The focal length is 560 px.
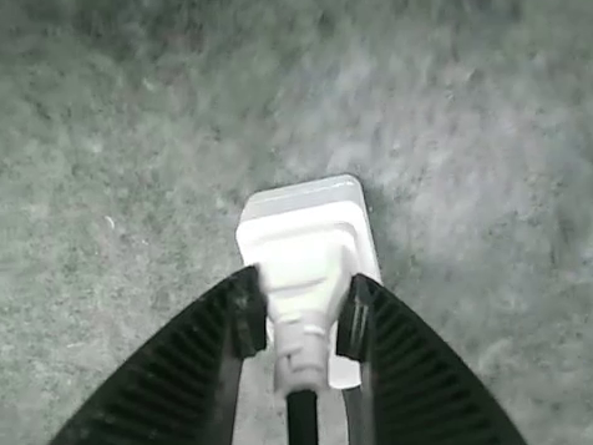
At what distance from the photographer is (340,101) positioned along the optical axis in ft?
0.430

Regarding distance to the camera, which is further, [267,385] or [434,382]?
[267,385]

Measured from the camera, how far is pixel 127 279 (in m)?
0.155

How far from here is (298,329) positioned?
116mm

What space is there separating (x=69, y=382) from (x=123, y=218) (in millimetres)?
58

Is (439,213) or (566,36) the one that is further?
(439,213)

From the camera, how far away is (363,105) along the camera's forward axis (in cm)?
13.1

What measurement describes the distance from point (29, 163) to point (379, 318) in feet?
0.304

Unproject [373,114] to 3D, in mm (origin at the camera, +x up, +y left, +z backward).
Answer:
(26, -18, -132)

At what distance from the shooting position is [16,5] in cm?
12.5

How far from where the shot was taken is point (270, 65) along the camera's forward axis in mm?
128

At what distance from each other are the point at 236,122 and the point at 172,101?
1.5 cm

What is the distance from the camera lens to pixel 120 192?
144 millimetres

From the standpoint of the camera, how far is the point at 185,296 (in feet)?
0.513

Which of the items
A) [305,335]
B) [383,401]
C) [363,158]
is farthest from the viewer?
[363,158]

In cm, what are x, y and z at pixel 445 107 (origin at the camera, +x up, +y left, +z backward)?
(2.7, -3.5, -13.1)

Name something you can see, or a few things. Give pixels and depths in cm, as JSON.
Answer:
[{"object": "white plug", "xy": [300, 320], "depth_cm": 11.6}, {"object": "grey worktop", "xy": [523, 152], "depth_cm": 13.5}, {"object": "white socket block", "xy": [300, 216], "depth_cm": 12.4}]

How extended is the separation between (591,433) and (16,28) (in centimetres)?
19.4
